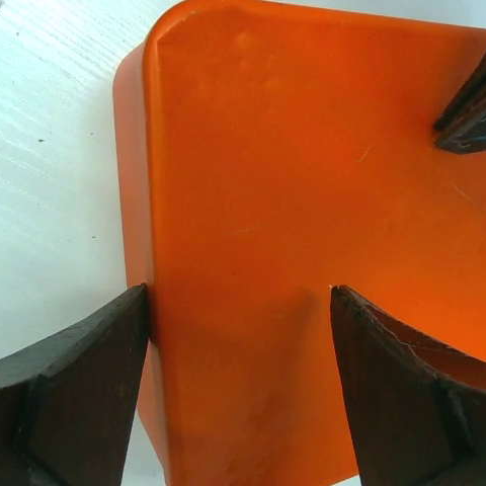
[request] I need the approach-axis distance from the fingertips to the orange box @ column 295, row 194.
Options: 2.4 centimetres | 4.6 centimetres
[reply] 2.4 centimetres
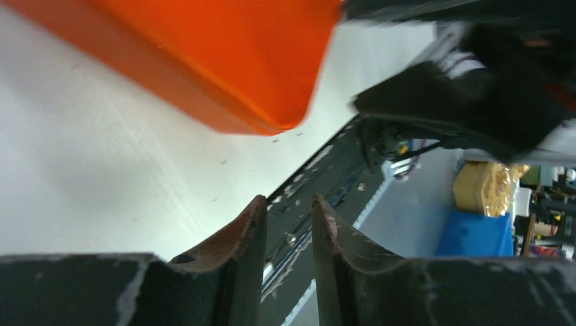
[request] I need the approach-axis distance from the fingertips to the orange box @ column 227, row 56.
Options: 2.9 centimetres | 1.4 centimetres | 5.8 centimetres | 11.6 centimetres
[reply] 5.8 centimetres
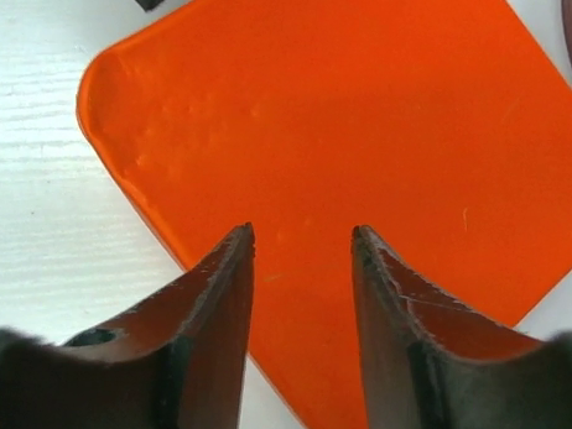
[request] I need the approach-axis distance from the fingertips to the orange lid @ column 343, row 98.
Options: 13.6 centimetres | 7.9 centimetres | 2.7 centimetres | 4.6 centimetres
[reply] 7.9 centimetres
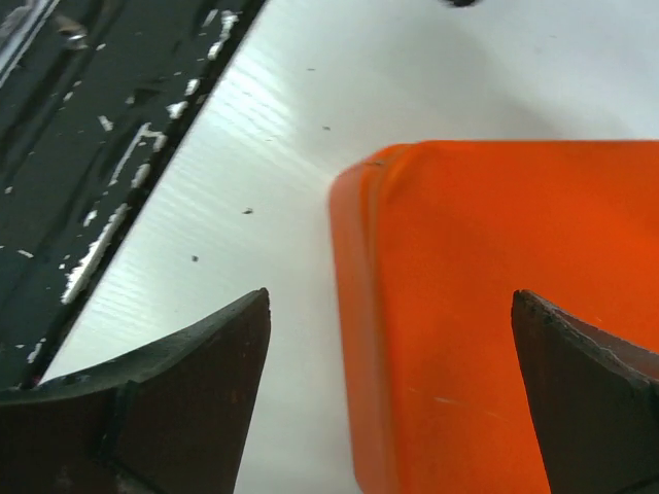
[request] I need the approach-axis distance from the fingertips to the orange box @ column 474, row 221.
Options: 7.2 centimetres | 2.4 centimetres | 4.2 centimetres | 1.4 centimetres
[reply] 4.2 centimetres
